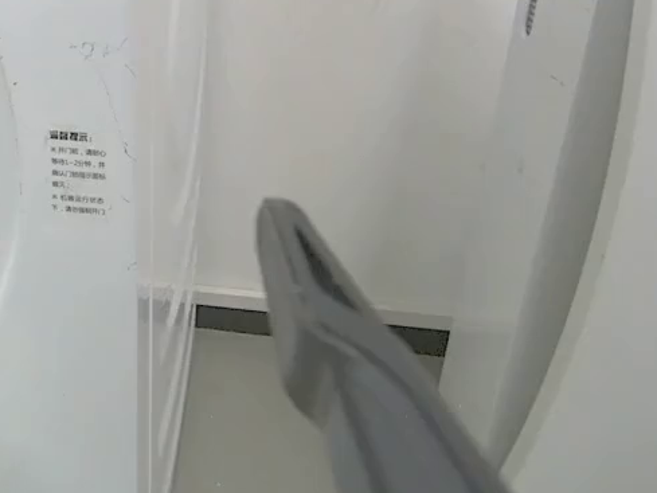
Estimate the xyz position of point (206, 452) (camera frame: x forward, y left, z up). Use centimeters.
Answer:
(81.6, 14.5, -24.8)

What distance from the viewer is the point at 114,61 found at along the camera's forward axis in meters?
0.295

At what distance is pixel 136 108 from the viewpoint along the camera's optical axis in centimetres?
30.9

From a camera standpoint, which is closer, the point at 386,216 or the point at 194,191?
the point at 194,191

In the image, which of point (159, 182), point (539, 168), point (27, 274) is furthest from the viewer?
point (539, 168)

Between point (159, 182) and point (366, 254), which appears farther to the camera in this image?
point (366, 254)

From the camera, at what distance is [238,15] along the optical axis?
800 millimetres

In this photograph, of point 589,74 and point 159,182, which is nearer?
point 159,182

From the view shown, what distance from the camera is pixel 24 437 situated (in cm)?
40.4

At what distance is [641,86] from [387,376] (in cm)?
45.6

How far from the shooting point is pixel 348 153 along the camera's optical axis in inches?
35.11

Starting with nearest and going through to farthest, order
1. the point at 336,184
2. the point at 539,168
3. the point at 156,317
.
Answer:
the point at 156,317, the point at 539,168, the point at 336,184

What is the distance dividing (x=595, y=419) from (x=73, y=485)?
1.356ft

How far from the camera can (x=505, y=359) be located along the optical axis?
2.145 feet

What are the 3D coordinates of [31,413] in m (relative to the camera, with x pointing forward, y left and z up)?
(0.395, 0.182, -0.108)

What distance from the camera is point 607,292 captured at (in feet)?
1.824

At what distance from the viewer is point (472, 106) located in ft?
2.844

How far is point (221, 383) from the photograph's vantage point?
0.935 metres

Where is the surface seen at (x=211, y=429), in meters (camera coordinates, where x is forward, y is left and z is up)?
(0.851, 0.144, -0.230)

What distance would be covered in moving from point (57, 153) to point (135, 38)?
0.073 metres

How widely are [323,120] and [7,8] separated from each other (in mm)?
609

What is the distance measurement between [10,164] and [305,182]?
59.4cm

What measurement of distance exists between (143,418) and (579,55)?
392 mm
